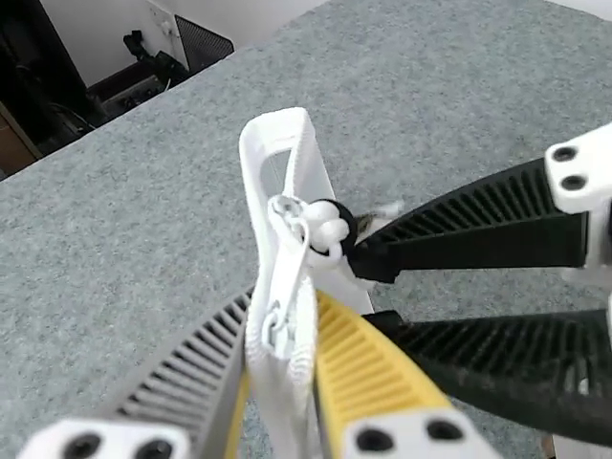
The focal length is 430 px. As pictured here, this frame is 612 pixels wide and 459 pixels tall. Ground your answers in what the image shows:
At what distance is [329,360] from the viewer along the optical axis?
96mm

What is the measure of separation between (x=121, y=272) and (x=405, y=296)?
241 millimetres

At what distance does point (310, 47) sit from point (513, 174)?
1.627 ft

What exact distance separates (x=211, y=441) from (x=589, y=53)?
2.005 ft

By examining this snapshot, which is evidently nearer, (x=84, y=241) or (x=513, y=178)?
(x=513, y=178)

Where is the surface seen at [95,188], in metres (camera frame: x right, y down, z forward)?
(-0.204, -0.035, 0.446)

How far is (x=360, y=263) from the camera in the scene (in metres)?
0.14

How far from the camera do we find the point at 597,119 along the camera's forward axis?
441 mm

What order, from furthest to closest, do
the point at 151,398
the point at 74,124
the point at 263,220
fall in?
1. the point at 74,124
2. the point at 263,220
3. the point at 151,398

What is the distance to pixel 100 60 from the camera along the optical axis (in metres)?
1.62

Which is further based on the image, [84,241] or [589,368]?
[84,241]

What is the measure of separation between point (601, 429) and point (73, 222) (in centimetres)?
43.5

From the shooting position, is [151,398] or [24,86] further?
[24,86]

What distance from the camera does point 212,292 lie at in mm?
358

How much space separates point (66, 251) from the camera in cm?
39.8

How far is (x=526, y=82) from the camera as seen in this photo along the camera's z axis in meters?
0.49

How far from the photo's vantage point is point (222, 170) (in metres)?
0.45

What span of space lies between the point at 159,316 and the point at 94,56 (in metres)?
1.55

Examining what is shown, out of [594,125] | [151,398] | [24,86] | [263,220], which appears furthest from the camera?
[24,86]

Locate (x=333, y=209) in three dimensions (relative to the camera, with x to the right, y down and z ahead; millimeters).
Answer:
(10, -4, 118)

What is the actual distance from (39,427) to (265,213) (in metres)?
0.29

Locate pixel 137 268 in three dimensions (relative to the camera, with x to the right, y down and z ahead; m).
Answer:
(-0.138, 0.039, 0.380)

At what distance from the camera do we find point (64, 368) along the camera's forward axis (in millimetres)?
328
